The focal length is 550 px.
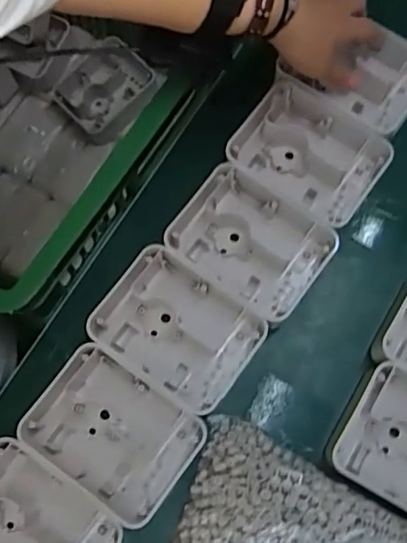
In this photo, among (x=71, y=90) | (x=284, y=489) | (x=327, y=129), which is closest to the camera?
(x=284, y=489)

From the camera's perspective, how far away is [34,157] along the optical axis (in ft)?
2.681

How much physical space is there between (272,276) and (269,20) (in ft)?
0.673

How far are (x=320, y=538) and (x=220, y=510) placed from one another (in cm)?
7.3

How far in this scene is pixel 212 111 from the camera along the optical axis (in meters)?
0.666

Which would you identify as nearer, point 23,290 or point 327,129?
point 23,290

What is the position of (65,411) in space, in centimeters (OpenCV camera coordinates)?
(-11.8, 12.0, 46.1)

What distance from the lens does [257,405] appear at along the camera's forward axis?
0.468 m

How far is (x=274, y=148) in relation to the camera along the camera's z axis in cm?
53.3

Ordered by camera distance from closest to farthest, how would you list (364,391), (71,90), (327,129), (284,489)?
1. (284,489)
2. (364,391)
3. (327,129)
4. (71,90)

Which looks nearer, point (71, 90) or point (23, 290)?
point (23, 290)

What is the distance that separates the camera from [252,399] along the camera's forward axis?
0.472 metres

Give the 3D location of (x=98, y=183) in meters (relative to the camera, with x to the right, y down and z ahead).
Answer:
(-0.085, -0.071, 0.452)

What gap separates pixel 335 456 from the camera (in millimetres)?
424

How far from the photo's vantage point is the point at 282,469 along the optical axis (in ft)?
1.326

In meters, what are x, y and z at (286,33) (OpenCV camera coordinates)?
(0.062, -0.175, 0.417)

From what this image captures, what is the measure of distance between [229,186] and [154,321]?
143 mm

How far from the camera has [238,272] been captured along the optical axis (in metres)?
0.503

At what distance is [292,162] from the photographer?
0.533 meters

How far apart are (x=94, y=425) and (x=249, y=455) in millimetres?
135

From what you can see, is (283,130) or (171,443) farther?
(283,130)

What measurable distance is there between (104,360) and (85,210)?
0.420 ft

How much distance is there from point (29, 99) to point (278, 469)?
0.676 m
